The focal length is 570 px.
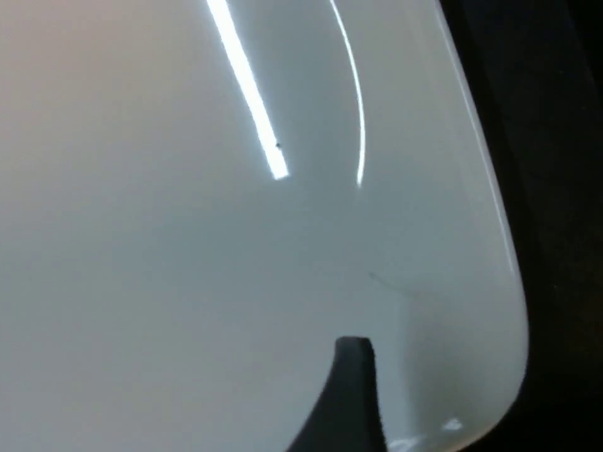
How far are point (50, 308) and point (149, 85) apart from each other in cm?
7.9

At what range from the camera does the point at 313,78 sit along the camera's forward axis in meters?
0.153

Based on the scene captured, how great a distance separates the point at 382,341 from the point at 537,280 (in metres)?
0.044

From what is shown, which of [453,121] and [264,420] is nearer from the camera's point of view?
[453,121]

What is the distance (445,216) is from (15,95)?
0.436ft

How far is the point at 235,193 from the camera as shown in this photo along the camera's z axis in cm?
16.3

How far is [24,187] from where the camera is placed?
0.179m

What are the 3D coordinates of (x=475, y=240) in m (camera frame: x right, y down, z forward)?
(0.045, 0.004, 0.146)

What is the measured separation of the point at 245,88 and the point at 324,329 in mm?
72

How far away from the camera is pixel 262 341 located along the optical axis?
0.549ft

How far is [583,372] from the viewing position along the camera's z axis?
150 millimetres

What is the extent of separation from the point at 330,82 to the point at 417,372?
3.22 inches

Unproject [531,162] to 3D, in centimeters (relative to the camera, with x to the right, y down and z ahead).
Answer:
(5.9, -1.6, 14.5)

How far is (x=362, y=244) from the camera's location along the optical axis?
156mm

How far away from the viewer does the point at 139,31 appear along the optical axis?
163 mm

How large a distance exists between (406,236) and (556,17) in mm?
65

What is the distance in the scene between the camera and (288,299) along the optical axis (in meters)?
0.164

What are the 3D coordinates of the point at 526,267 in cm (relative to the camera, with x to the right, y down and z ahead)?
(5.9, 1.1, 15.0)

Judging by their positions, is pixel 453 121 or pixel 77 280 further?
pixel 77 280

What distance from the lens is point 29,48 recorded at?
0.562ft

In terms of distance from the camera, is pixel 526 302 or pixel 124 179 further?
pixel 124 179
